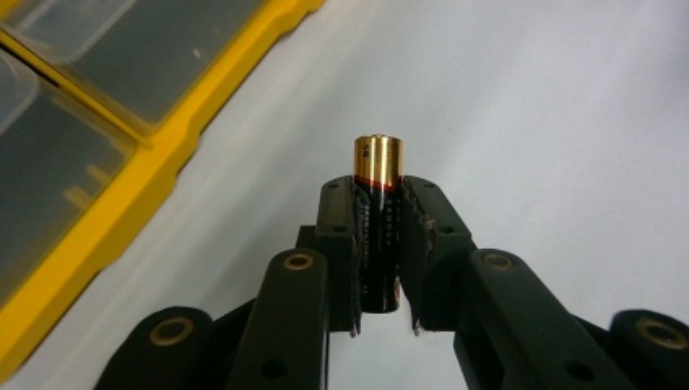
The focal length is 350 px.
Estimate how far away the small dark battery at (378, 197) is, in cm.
8.9
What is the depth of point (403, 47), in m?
0.220
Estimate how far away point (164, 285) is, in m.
0.184
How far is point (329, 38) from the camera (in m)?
0.223
